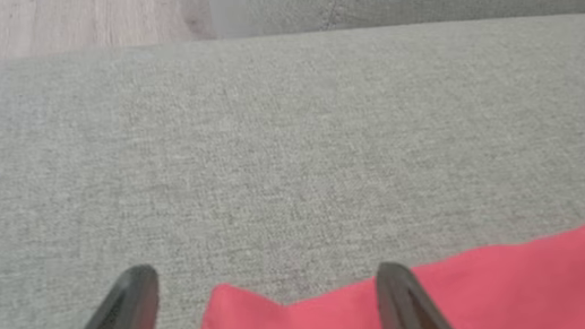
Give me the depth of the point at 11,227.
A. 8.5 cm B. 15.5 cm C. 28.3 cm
B.

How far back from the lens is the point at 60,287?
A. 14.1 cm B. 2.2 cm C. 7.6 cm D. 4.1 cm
A.

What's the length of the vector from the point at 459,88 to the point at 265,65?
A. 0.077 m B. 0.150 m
A.

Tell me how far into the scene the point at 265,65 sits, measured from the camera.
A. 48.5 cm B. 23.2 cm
B.

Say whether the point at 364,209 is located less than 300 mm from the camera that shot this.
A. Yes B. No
A.

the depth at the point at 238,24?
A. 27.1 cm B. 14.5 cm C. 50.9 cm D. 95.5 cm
C.

